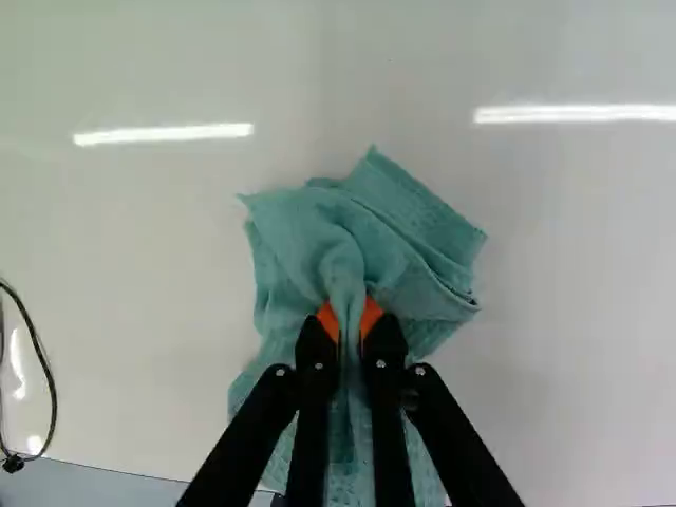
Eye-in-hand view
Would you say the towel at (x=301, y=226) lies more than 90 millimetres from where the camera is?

yep

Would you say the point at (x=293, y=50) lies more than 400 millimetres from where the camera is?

nope

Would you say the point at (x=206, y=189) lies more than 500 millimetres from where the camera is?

nope

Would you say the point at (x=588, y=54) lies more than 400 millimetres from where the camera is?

nope

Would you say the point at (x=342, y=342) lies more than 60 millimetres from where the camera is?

yep

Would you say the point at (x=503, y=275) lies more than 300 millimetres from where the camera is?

nope

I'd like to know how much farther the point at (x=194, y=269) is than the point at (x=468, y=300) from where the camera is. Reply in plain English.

Approximately 36 millimetres.

